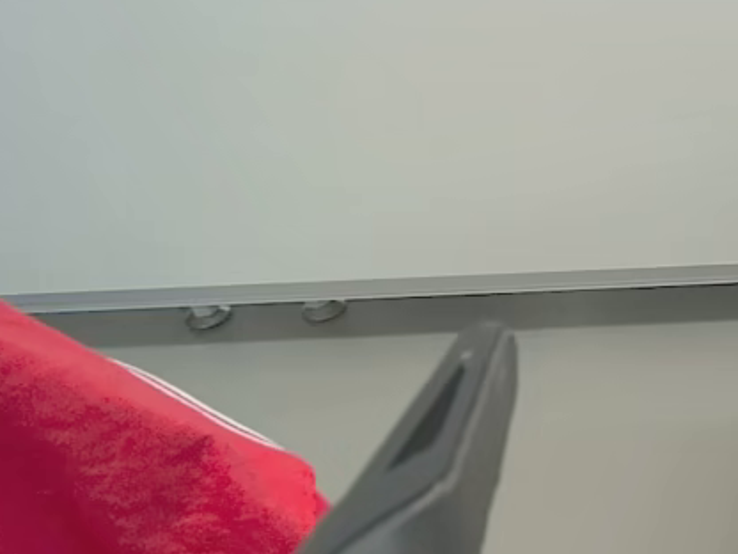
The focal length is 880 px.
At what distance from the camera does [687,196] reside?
630mm

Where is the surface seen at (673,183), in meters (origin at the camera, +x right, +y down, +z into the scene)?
(0.223, -0.071, 0.627)

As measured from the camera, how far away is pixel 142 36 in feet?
2.150

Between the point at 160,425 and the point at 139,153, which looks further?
the point at 139,153

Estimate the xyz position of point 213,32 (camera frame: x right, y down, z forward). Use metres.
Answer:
(-0.098, -0.163, 0.642)

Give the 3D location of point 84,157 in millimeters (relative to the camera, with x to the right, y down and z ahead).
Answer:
(-199, -88, 731)

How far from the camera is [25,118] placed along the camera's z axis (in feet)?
2.360

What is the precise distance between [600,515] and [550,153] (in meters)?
0.265

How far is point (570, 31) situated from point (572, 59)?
0.020m

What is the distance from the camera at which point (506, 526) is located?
2.018 ft

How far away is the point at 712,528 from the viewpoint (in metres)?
0.562

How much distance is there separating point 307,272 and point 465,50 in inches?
9.58

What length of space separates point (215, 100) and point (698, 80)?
340mm

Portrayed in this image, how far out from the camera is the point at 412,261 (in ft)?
2.394

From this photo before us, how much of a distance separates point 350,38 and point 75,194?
262 mm

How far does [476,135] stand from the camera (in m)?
0.643

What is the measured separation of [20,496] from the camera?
260 mm

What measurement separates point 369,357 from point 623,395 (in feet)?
0.745

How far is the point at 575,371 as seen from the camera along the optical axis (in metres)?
0.713

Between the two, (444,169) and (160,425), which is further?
(444,169)
